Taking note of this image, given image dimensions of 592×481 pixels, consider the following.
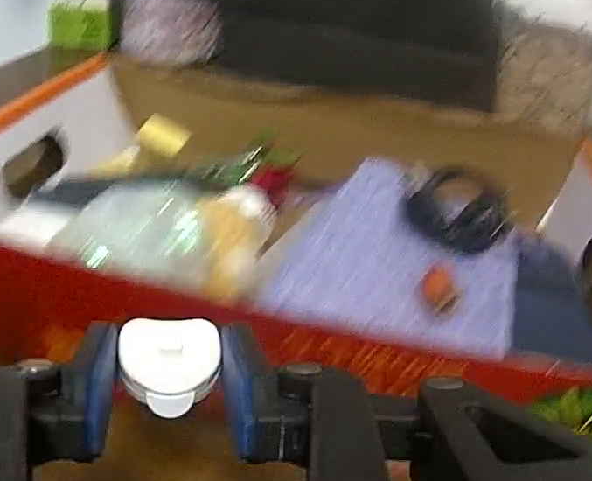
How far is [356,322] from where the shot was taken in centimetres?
24.8

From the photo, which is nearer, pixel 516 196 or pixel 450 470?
pixel 450 470

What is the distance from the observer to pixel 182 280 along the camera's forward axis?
0.232 meters

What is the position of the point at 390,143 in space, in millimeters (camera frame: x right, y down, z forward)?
(61, -60, 407)

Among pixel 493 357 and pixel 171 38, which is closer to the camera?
pixel 493 357

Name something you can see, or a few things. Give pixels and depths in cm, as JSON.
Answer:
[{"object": "red box", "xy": [344, 341], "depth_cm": 20.4}]

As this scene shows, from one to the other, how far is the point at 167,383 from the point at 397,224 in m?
0.201

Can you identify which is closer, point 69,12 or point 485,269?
point 485,269

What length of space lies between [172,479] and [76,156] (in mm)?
224

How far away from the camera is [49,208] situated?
0.907 feet

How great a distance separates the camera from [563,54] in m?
0.540

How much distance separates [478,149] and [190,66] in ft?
1.188

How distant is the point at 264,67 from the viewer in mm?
617

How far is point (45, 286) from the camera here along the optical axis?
221 millimetres

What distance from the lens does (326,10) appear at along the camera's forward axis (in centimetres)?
57.7

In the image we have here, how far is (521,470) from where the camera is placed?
7.0 cm

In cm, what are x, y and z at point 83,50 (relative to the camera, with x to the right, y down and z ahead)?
(-23.5, -21.3, 68.0)
